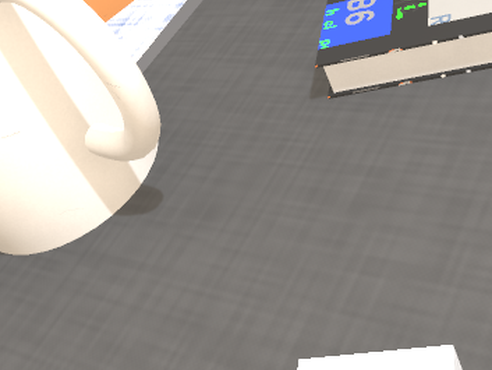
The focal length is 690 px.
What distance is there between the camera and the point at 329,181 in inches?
8.01

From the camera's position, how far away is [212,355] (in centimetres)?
17.7

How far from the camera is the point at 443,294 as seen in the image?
0.161m

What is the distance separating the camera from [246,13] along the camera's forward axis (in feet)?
0.958

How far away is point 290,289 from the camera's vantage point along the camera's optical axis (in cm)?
18.2

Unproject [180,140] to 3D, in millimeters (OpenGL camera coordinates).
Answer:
(-23, 16, -248)

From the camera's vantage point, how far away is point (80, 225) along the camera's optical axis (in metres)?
0.231

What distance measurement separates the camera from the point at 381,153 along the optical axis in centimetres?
20.3

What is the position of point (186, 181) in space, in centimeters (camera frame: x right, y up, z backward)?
(-1.9, 0.1, -23.1)

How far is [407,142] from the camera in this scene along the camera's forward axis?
0.202m

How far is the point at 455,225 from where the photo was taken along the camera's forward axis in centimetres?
17.4

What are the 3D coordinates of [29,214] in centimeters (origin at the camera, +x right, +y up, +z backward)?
(-6.6, -0.9, -22.4)
